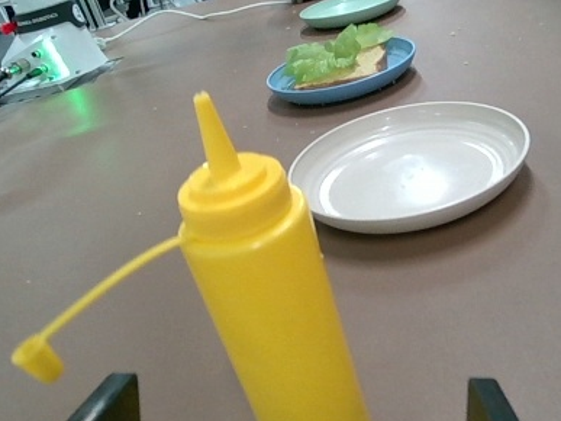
I want to know how far the spot at pixel 463,373 is from the spot at pixel 148,407. Use centimetres. Just the number.
17.5
So is the spot at pixel 463,373 further from the camera than 20cm, would you say? Write 1 for yes and 0 for no.
1
Distance of the spot at pixel 186,401 from the lens? Use centimetres. Just the number.
32.4
Give the depth of the spot at pixel 148,407 relative to the camera. Use centimetres. Just the number.
32.9
I'm trying to tell which is farther from the camera, the spot at pixel 541,331 or the spot at pixel 260,262.
spot at pixel 541,331
For this image, determine the depth of the spot at pixel 364,308. Use centimetres. Just the number.
34.4
Quick one: depth of the spot at pixel 65,97? Use centimetres. Just the number.
106.4
Compute the norm of the vector from the spot at pixel 65,97 to the spot at pixel 260,262. Use centimetres. Just the number.
98.2
